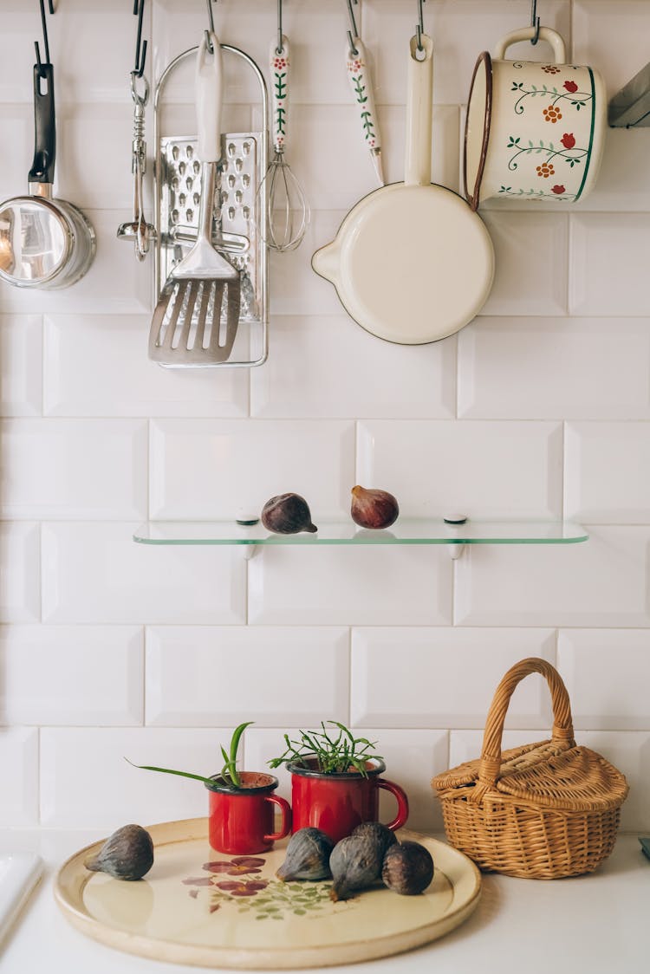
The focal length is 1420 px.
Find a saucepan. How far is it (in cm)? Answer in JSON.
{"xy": [412, 242], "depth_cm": 128.6}
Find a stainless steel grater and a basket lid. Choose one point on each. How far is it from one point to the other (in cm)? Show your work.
Stainless steel grater: at (227, 213), depth ~ 132.0 cm
Basket lid: at (549, 777), depth ~ 123.2 cm
Gap in the image plane ~ 58.1 cm
Depth gap = 132.0 - 123.2 = 8.8 cm
Distance = sqrt(gap in the image plane**2 + depth gap**2) = sqrt(58.1**2 + 8.8**2) = 58.8 cm
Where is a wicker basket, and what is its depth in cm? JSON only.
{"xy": [533, 795], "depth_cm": 120.2}
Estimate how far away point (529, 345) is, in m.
1.340
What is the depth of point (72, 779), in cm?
134.4
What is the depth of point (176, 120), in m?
1.331
